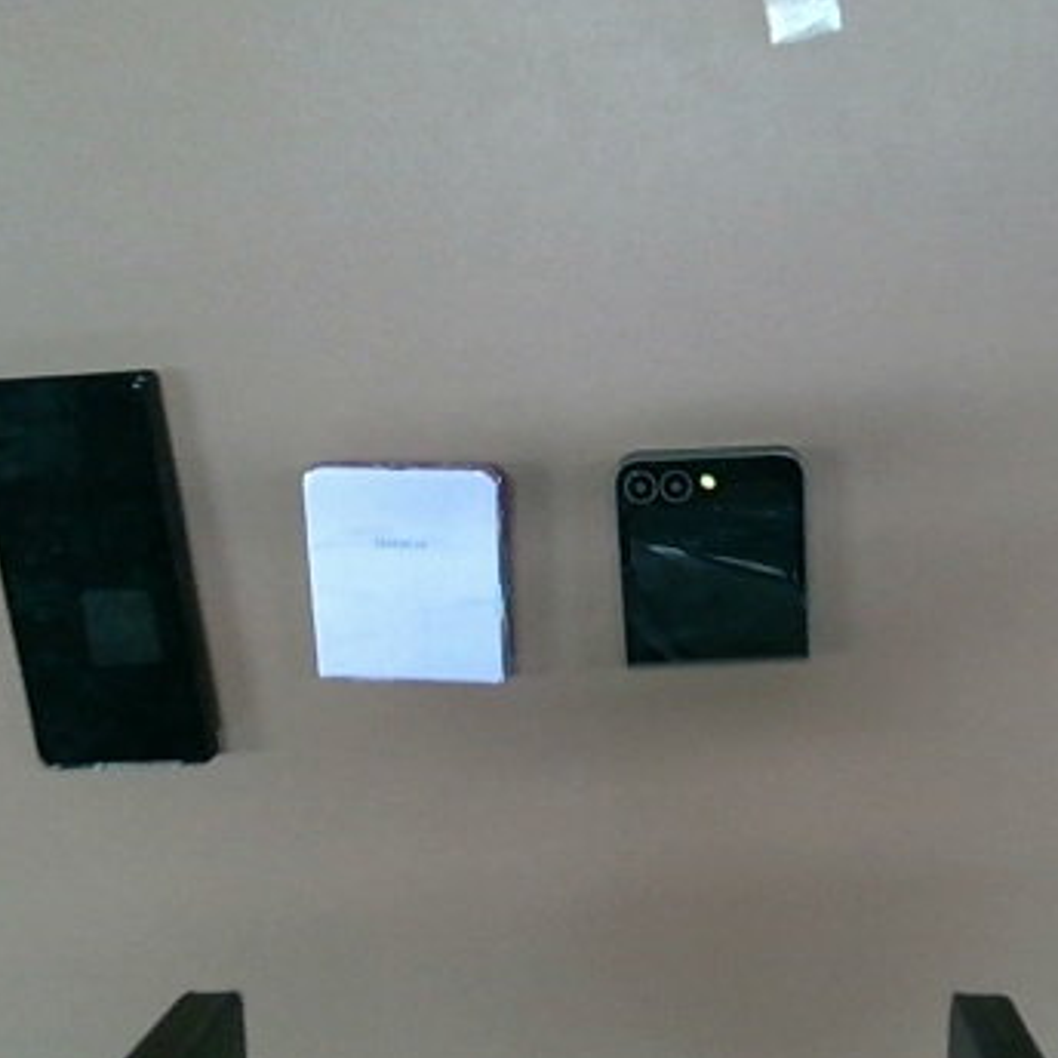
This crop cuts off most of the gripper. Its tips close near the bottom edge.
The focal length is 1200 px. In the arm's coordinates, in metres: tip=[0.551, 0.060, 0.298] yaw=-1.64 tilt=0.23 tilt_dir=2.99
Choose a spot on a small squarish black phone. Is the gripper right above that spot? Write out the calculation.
Small squarish black phone: pixel (718, 564)
Where the gripper would land: (659, 493)
Offset right in the picture ≈ 0.022 m
Offset up in the picture ≈ -0.029 m
Picture right, in the arm's axes = (cos(yaw), sin(yaw)) = (cos(-1.64), sin(-1.64)) = (-0.069, -0.998)
Picture up, in the arm's axes = (-sin(yaw), cos(yaw)) = (0.998, -0.069)
Move = offset right * picture right + offset up * picture up = 0.022 * (-0.069, -0.998) + (-0.029) * (0.998, -0.069) = (-0.030, -0.020) m
New position = tip + move = (0.551, 0.060) + (-0.030, -0.020) = (0.521, 0.040) m
Length of the move = sqrt((-0.030)^2 + (-0.020)^2) = 0.036 m
Lined up (within 0.02 m)? 0.036 >= 0.02, so no
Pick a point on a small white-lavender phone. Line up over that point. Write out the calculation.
Small white-lavender phone: pixel (407, 570)
Where the gripper would land: (659, 493)
Offset right in the picture ≈ -0.096 m
Offset up in the picture ≈ -0.027 m
Picture right, in the arm's axes = (cos(yaw), sin(yaw)) = (cos(-1.64), sin(-1.64)) = (-0.069, -0.998)
Picture up, in the arm's axes = (-sin(yaw), cos(yaw)) = (0.998, -0.069)
Move = offset right * picture right + offset up * picture up = -0.096 * (-0.069, -0.998) + (-0.027) * (0.998, -0.069) = (-0.020, 0.098) m
New position = tip + move = (0.551, 0.060) + (-0.020, 0.098) = (0.531, 0.158) m
Length of the move = sqrt((-0.020)^2 + 0.098^2) = 0.100 m
Lined up already (within 0.02 m)? 0.100 >= 0.02, so no
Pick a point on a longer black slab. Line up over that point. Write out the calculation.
Longer black slab: pixel (93, 570)
Where the gripper would land: (659, 493)
Offset right in the picture ≈ -0.220 m
Offset up in the picture ≈ -0.026 m
Picture right, in the arm's axes = (cos(yaw), sin(yaw)) = (cos(-1.64), sin(-1.64)) = (-0.069, -0.998)
Picture up, in the arm's axes = (-sin(yaw), cos(yaw)) = (0.998, -0.069)
Move = offset right * picture right + offset up * picture up = -0.220 * (-0.069, -0.998) + (-0.026) * (0.998, -0.069) = (-0.011, 0.221) m
New position = tip + move = (0.551, 0.060) + (-0.011, 0.221) = (0.540, 0.281) m
Length of the move = sqrt((-0.011)^2 + 0.221^2) = 0.221 m
Lined up already (within 0.02 m)? 0.221 >= 0.02, so no
